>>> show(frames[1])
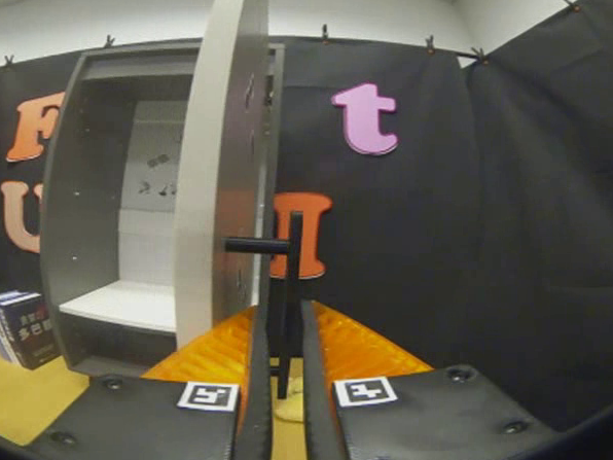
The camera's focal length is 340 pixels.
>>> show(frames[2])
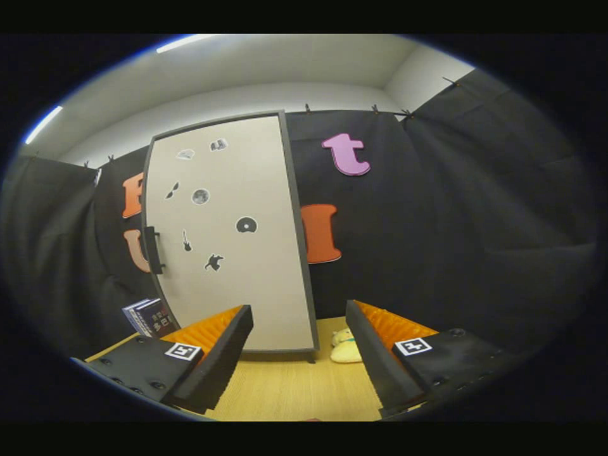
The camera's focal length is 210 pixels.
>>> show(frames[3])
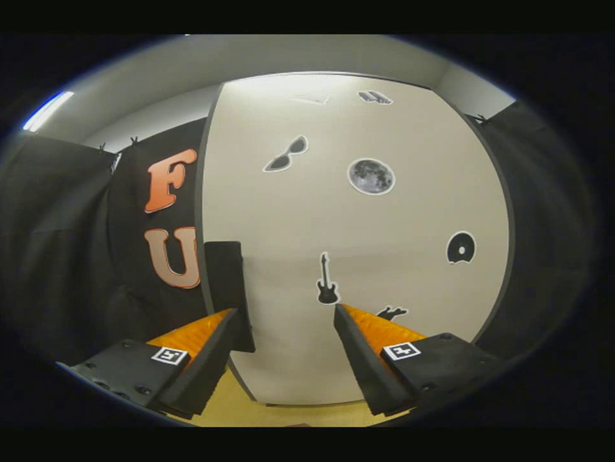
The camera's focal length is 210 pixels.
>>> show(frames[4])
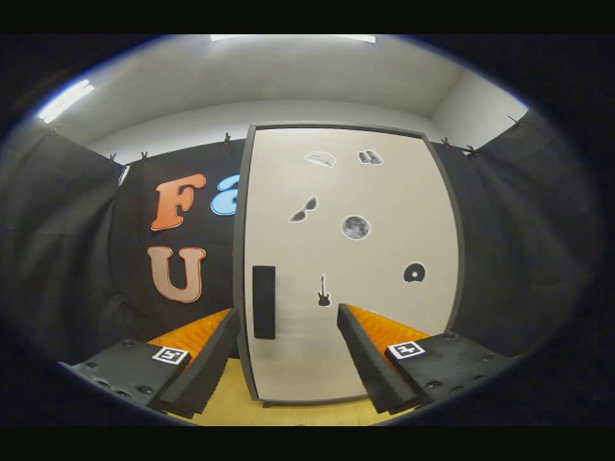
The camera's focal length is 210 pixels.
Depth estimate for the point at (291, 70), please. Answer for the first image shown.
706 millimetres.
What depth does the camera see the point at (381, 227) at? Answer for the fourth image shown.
313 millimetres.
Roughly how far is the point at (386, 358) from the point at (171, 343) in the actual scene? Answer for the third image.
109 millimetres.
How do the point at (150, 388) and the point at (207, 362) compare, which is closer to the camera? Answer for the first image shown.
The point at (150, 388).
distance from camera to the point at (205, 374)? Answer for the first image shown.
88 millimetres.
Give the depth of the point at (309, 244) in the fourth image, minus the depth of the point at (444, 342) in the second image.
235 millimetres.
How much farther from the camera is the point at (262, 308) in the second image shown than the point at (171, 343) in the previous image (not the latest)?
329 millimetres.
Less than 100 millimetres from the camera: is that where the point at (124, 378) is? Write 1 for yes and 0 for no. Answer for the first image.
1
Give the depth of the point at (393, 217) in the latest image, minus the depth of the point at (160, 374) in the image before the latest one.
272 millimetres.
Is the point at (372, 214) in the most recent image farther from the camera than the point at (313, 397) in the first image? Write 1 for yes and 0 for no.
1
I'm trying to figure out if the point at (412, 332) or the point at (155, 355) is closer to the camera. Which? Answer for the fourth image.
The point at (155, 355).
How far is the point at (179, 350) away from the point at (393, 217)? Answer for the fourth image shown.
330 millimetres.
